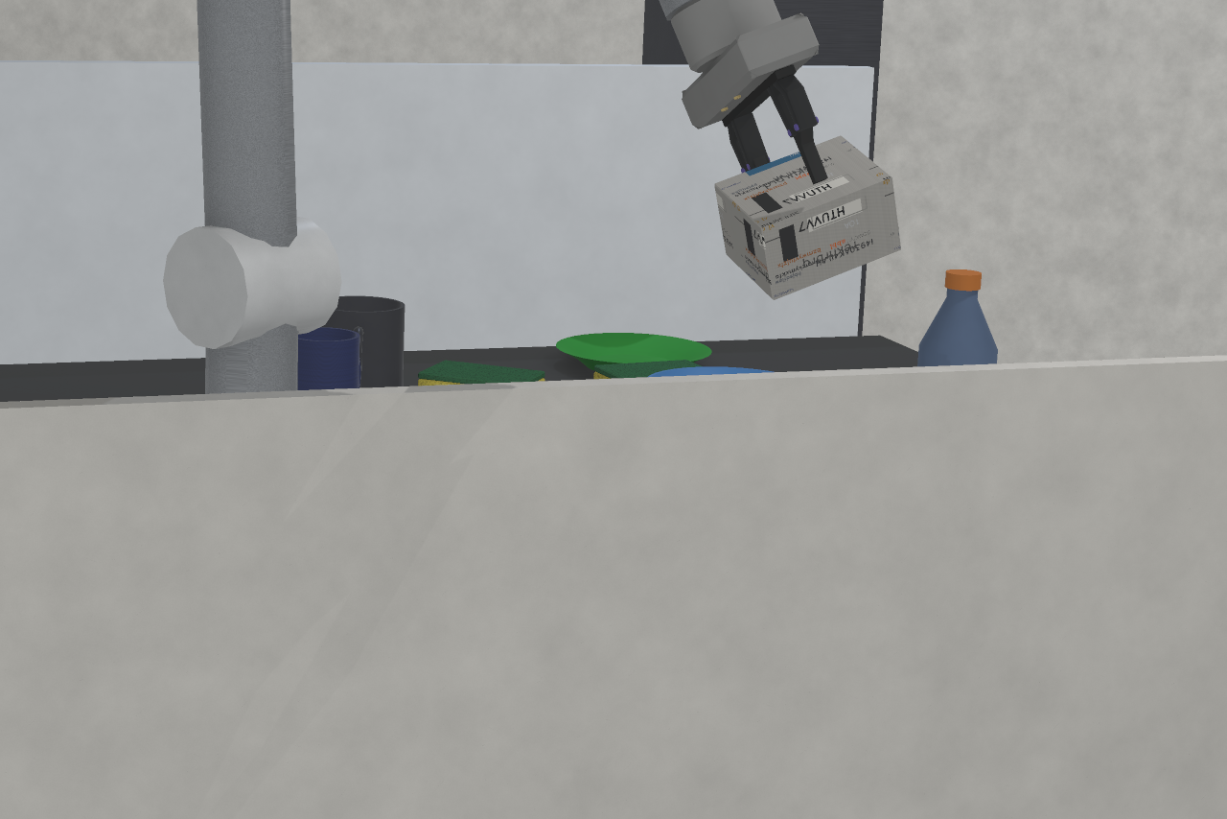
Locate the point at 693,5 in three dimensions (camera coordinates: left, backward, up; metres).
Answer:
(-0.053, -1.777, 0.269)

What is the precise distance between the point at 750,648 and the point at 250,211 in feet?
1.71

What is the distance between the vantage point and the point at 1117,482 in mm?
2085

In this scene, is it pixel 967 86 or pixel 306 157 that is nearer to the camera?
pixel 306 157

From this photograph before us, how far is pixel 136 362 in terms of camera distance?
2.76 metres

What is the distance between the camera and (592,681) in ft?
6.43

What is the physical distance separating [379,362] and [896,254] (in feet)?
11.22

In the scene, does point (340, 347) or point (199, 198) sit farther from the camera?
point (199, 198)

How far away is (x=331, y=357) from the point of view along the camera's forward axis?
2367 mm

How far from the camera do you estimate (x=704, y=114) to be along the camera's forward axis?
1839mm

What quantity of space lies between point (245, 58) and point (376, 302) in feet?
1.85

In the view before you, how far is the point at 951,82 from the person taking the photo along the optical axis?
18.824ft

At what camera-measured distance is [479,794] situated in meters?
1.95

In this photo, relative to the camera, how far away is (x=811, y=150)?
1.75 metres

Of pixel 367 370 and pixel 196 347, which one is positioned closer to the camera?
pixel 367 370

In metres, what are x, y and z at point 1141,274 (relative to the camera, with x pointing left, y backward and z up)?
(-1.127, -5.689, 0.288)

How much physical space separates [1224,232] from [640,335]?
9.839ft

